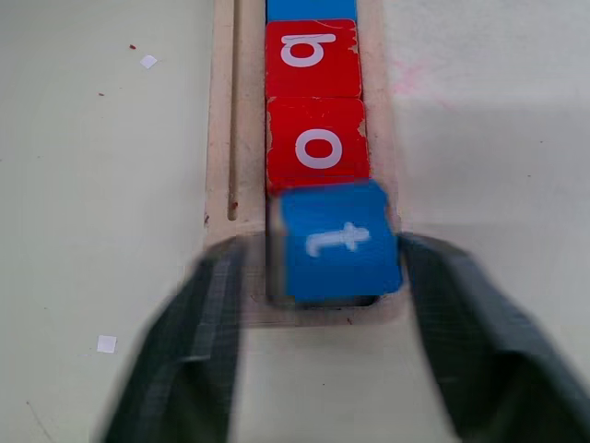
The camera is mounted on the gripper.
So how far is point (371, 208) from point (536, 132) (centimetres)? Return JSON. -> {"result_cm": 7.6}
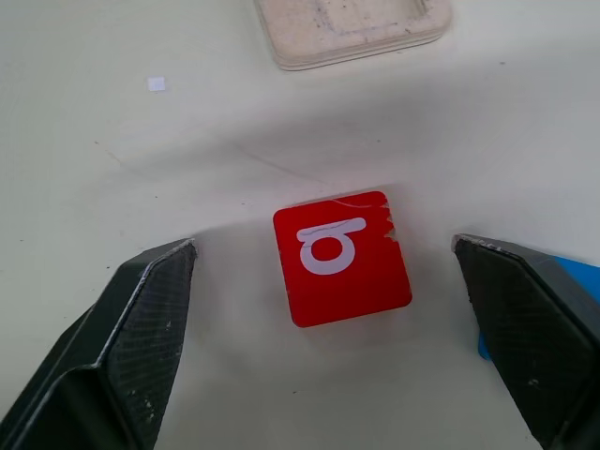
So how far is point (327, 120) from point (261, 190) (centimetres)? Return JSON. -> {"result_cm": 3.0}
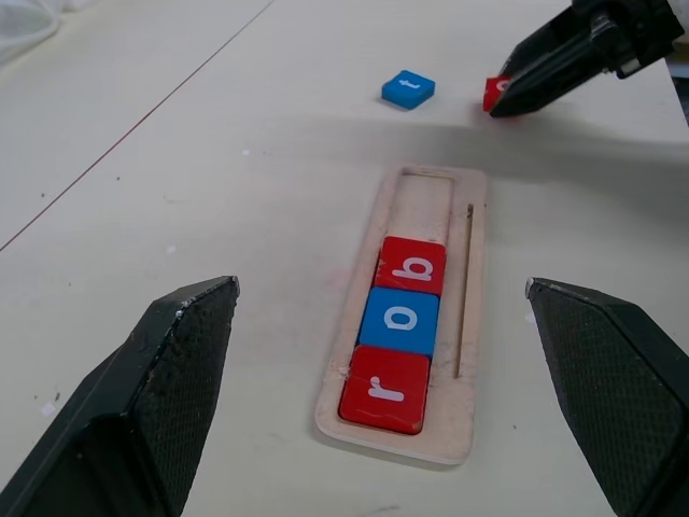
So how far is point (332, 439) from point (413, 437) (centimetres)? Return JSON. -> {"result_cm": 2.9}
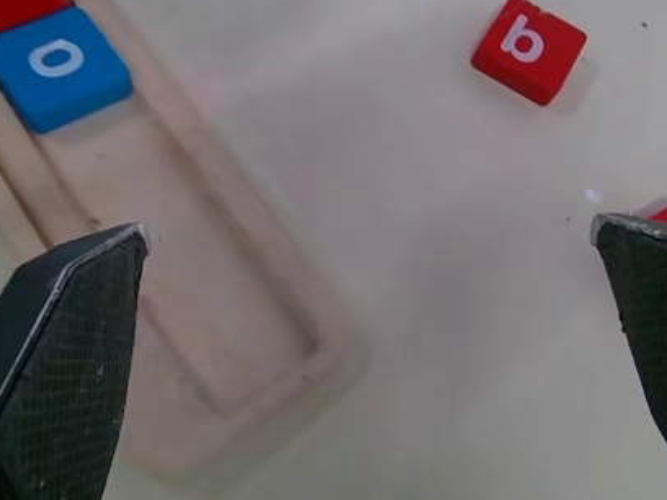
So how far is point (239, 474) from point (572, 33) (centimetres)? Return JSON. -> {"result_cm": 17.7}
